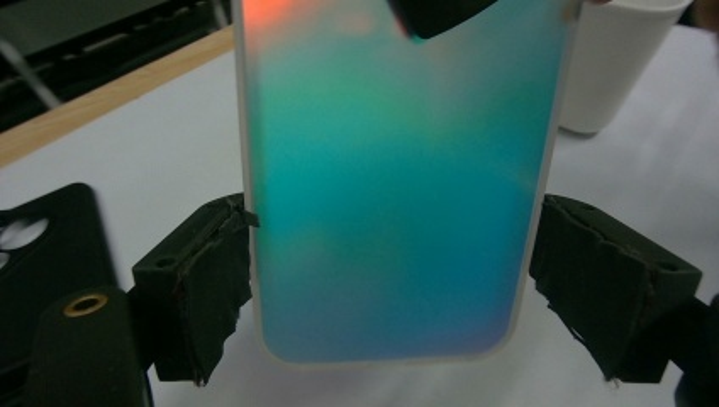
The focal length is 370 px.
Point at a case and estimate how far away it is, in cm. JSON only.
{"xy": [399, 195], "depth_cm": 9.2}
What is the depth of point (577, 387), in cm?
16.9
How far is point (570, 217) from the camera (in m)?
0.086
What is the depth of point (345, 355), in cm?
11.4
